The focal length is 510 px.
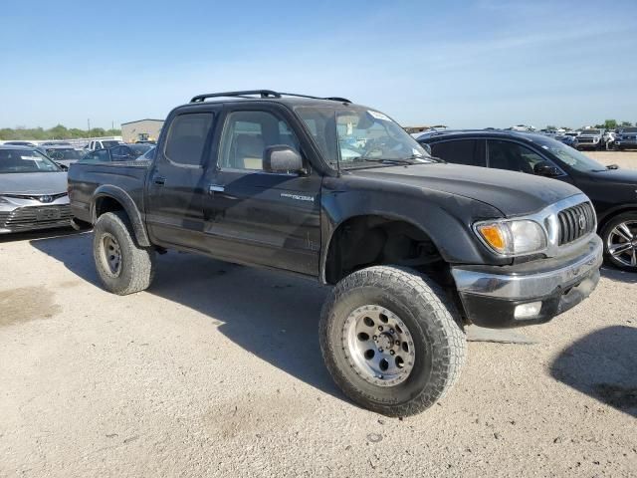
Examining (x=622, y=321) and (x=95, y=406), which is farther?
(x=622, y=321)

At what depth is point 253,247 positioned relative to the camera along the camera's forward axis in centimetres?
388

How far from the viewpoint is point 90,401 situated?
10.6 ft

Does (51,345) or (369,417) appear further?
(51,345)

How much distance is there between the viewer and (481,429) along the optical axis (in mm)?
2887

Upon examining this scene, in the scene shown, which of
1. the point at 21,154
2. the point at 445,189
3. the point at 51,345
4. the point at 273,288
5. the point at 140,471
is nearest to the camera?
the point at 140,471

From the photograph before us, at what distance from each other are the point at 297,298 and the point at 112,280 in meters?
1.95

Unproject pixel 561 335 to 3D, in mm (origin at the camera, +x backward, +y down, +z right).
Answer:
(-4117, 779, 1973)

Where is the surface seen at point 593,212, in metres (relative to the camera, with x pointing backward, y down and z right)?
(-3.60, -0.19, 1.95)

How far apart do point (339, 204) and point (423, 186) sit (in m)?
0.54

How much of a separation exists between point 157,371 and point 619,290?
4.50 meters

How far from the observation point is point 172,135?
4.69 meters

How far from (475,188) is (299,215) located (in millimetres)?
1178

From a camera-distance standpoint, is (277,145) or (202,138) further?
(202,138)

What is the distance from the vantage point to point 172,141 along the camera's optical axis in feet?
15.3

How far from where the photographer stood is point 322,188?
3.39 meters

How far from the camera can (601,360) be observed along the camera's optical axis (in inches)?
144

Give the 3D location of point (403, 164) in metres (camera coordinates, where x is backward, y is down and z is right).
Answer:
(-3.87, -0.57, 0.65)

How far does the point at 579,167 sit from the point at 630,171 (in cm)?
66

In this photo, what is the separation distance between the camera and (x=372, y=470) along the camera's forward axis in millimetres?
2561

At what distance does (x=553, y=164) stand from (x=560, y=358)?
3290 mm

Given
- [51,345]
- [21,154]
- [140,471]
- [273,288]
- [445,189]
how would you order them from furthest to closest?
[21,154] > [273,288] > [51,345] > [445,189] > [140,471]

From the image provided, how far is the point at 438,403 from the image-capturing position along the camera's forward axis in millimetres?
3172
